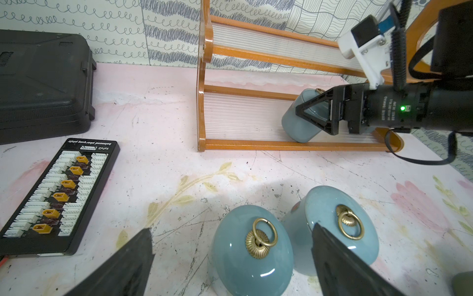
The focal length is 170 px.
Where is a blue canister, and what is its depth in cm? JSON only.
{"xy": [250, 254], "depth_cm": 13.8}
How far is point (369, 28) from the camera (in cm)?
22.1
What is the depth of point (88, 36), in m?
0.397
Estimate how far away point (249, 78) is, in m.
0.531
